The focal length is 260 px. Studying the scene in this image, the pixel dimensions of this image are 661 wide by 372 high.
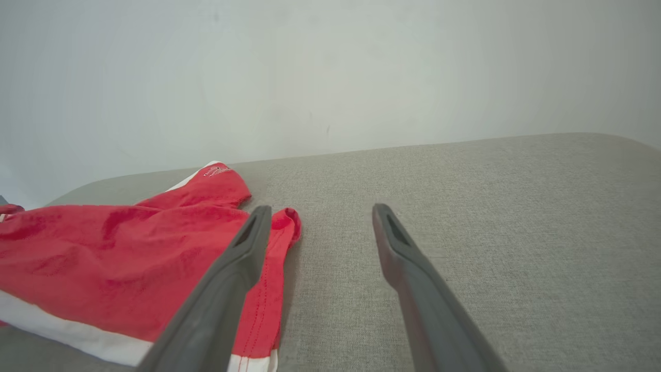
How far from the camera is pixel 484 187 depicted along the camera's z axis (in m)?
0.270

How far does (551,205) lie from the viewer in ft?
0.766

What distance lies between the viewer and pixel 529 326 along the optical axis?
0.151 metres

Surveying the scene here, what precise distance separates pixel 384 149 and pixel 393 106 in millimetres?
172

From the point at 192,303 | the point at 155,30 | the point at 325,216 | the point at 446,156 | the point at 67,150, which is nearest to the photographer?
the point at 192,303

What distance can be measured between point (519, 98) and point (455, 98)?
0.126 metres

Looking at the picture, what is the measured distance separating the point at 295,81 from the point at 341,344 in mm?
529

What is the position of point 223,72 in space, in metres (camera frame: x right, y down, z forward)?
(-0.239, -0.295, 0.550)

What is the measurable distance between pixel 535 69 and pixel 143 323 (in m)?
0.697

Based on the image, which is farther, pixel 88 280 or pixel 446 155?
pixel 446 155

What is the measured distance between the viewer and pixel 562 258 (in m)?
0.185

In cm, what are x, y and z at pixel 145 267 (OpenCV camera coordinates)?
(-15.9, 5.2, 21.1)

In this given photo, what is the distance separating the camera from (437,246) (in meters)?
0.212

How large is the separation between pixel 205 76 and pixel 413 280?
65.6cm

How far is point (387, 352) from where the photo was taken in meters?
0.154

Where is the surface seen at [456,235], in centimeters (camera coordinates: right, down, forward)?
(10.7, 2.5, 21.8)

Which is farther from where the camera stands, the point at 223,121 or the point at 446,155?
the point at 223,121

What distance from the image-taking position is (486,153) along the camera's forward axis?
1.129 ft

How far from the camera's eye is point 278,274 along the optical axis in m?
0.195

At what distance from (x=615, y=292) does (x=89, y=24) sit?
3.106 feet

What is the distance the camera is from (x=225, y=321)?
0.067 meters

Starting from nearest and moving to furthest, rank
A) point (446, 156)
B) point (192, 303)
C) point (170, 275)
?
point (192, 303), point (170, 275), point (446, 156)

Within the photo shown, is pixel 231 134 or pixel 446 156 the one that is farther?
pixel 231 134
